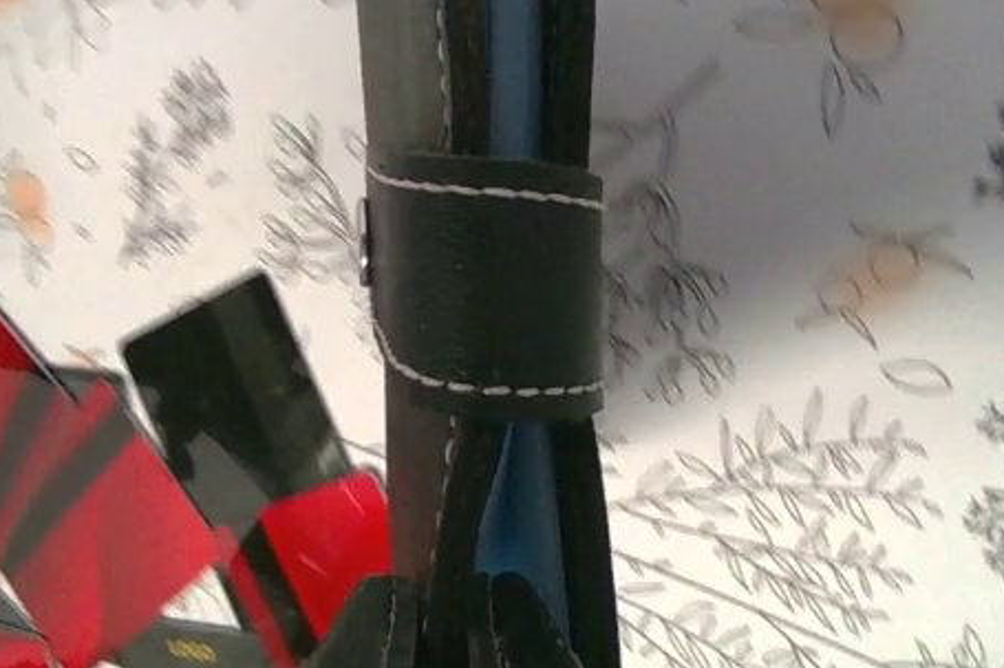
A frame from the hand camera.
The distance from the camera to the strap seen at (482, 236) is 3 in.
